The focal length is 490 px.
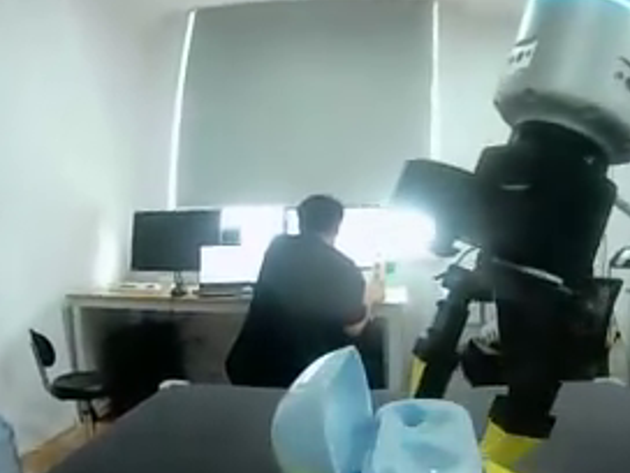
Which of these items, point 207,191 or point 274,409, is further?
point 207,191

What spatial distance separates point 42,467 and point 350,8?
2.982 metres

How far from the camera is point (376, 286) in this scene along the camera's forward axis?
219.1cm

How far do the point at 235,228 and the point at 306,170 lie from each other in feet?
1.734

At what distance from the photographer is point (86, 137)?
2465mm

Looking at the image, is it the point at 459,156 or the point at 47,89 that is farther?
the point at 459,156

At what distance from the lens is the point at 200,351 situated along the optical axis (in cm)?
280.7

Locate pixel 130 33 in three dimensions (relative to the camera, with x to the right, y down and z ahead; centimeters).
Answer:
(-121.1, -127.1, 274.8)

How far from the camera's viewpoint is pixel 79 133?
7.879 ft

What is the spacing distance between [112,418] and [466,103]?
8.956 ft

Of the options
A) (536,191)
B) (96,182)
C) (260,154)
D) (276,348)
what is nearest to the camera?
(536,191)

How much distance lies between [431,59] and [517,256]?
278.6 centimetres

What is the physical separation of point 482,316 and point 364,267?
689mm

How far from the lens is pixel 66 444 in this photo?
207.7cm

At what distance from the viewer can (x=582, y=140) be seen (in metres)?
0.226

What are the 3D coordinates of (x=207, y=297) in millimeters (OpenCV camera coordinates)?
(-494, 267, 2169)

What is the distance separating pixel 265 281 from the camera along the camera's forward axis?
1.917 meters

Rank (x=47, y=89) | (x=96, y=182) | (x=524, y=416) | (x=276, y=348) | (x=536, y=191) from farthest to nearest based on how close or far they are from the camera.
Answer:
(x=96, y=182) → (x=47, y=89) → (x=276, y=348) → (x=536, y=191) → (x=524, y=416)

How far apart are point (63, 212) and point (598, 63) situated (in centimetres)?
256.2

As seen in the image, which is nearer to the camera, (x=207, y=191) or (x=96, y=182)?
(x=96, y=182)

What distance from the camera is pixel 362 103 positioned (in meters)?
2.780

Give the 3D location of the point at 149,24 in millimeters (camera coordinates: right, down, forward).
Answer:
(-1157, -1402, 2915)

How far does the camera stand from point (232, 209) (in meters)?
2.838
